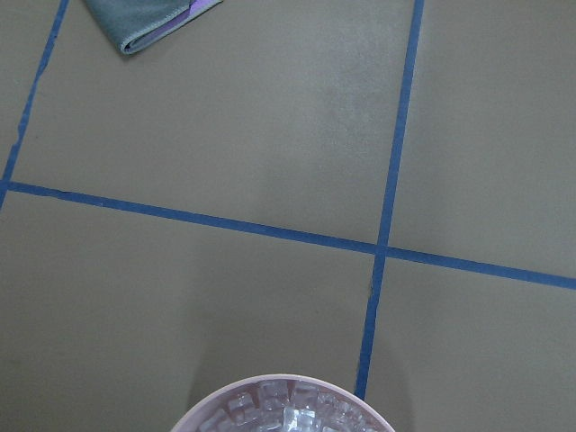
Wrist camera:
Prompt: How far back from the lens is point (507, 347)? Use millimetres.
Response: roughly 378 millimetres

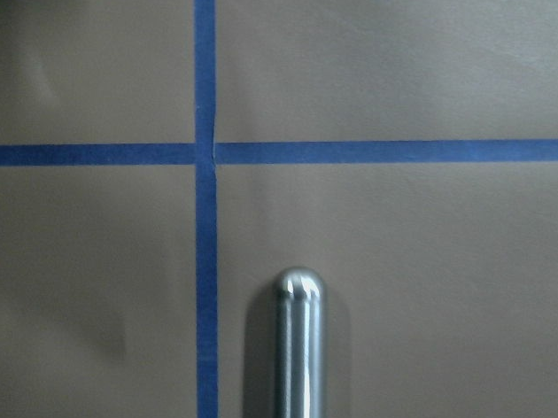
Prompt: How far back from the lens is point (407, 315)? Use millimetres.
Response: roughly 181 millimetres

